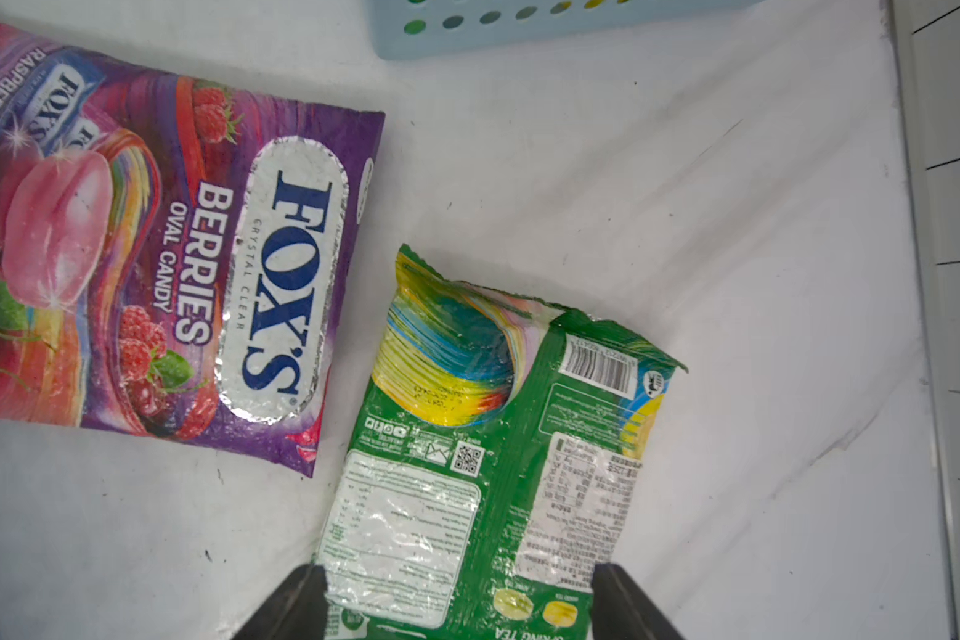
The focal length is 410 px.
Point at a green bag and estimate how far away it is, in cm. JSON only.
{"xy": [490, 429], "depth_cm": 17.2}
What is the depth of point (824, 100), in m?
0.215
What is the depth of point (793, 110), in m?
0.212
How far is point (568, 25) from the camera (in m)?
0.178
